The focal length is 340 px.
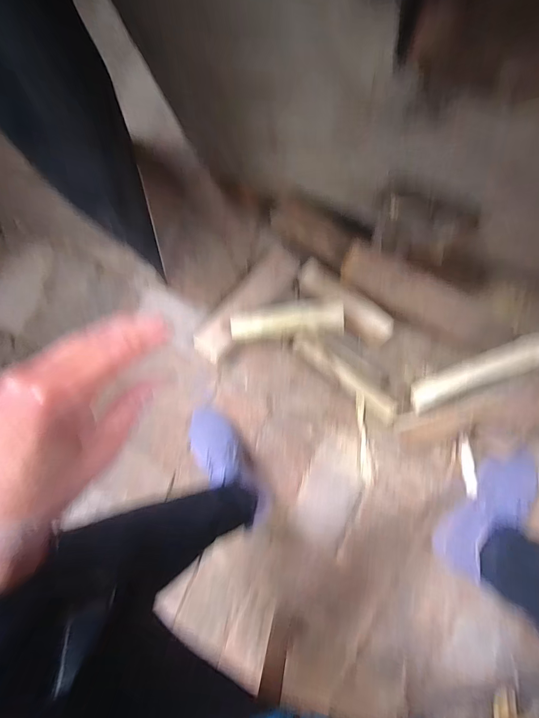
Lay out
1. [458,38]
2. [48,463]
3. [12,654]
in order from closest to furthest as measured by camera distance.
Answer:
[48,463], [12,654], [458,38]

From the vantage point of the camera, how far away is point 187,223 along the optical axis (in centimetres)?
71.3

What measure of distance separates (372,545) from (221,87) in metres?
0.803

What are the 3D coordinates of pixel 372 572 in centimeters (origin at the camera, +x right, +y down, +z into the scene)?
(19.8, 41.1, 64.6)

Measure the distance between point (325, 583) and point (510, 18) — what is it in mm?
839

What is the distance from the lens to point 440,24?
1.001 ft

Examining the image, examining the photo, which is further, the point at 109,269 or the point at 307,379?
the point at 109,269

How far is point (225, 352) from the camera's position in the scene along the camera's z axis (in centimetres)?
67.5

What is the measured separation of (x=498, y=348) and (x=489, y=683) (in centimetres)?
61.3

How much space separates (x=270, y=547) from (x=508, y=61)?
778 mm

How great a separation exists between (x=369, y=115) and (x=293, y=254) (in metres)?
0.296

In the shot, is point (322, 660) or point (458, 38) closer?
point (458, 38)

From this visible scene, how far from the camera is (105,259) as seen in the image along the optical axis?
0.741 metres

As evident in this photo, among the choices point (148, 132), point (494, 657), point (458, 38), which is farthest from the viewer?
point (148, 132)

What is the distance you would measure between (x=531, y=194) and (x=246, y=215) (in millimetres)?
471

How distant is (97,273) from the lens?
2.449ft

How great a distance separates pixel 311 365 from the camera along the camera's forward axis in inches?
25.77

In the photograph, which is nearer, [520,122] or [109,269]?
[520,122]

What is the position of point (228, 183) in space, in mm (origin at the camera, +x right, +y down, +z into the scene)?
(-84, -355, 680)

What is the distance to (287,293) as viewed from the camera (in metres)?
0.674

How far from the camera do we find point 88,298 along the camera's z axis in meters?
0.738

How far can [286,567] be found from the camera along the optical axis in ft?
2.213

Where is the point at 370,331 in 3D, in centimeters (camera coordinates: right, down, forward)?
(18.7, -5.2, 62.6)
